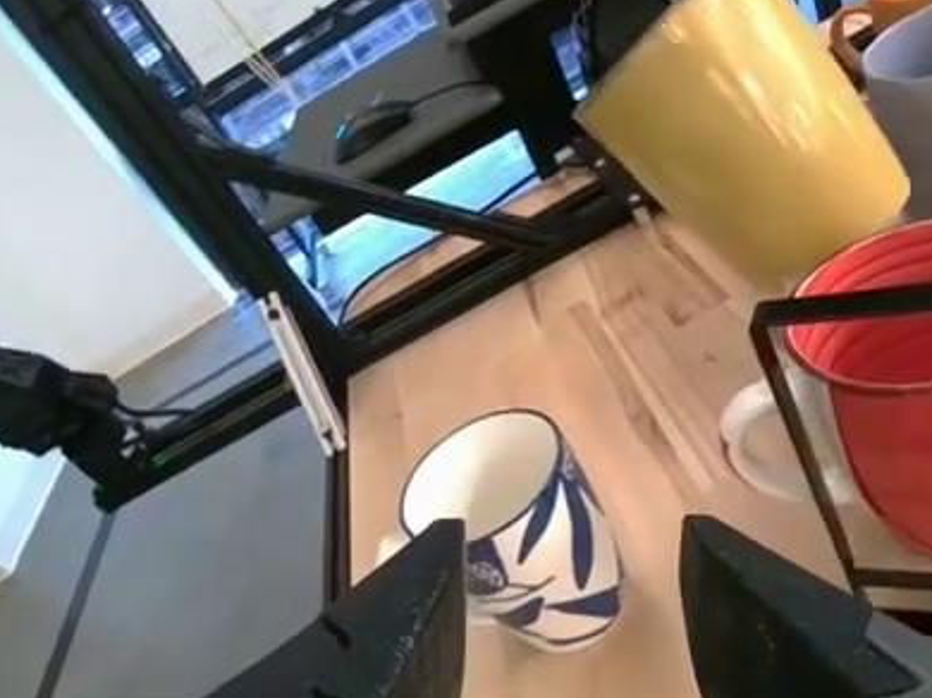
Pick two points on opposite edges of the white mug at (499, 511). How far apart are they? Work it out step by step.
Real size ≈ 12.4 cm
Endpoints: (455, 429), (574, 649)
Apparent size = √((574 − 455)² + (649 − 429)²) = 250 px
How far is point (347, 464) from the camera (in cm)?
62.5
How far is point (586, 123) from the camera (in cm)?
32.1
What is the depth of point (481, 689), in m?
0.405
